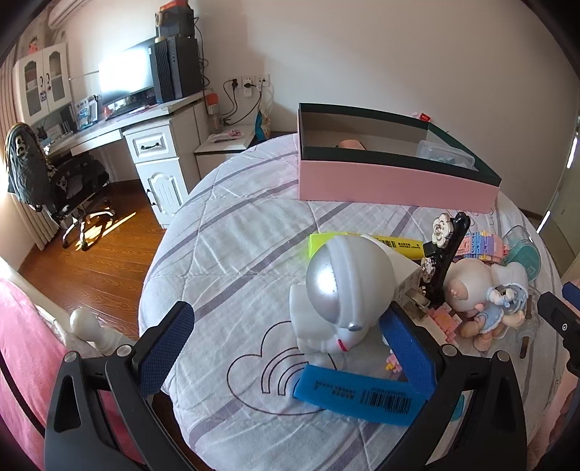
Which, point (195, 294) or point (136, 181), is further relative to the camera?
point (136, 181)

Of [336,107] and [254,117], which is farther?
[254,117]

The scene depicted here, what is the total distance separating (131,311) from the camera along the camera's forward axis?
2.856 ft

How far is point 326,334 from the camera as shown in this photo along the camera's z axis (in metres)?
0.11

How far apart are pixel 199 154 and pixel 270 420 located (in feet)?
3.98

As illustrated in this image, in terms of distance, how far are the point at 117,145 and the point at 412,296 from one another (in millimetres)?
2202

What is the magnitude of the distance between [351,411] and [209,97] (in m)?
1.45

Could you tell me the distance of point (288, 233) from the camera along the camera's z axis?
193 mm

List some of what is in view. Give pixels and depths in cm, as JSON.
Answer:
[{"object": "table", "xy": [225, 246], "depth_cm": 18.0}, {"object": "pink box", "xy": [392, 181], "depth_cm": 21.0}]

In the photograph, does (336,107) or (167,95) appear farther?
(167,95)

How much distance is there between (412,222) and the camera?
0.676ft

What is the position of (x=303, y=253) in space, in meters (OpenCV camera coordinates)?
(0.015, 0.012, 0.176)

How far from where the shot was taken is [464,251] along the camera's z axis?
0.485 feet

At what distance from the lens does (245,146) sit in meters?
1.07

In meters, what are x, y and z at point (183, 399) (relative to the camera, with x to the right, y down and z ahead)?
(-0.060, 0.096, 0.097)

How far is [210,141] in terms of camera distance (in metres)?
1.12

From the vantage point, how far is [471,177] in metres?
0.19

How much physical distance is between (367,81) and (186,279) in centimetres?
145.2
